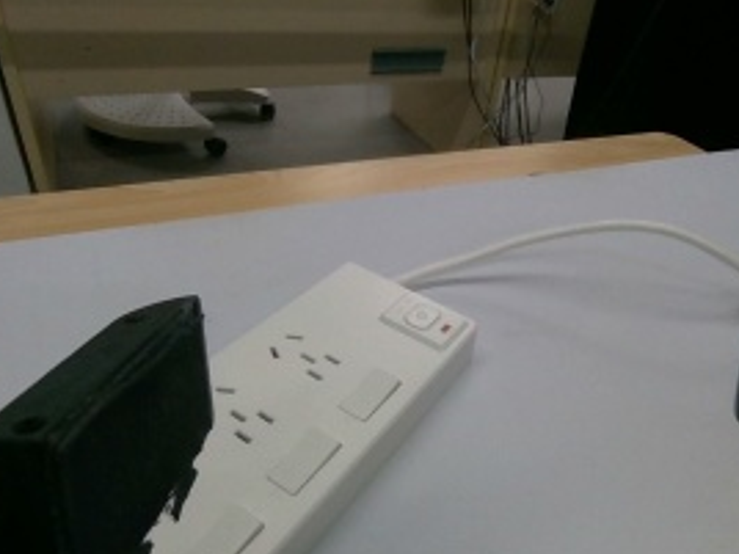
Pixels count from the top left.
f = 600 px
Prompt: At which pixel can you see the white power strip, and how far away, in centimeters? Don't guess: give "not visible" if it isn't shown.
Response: (310, 431), 24.4 centimetres

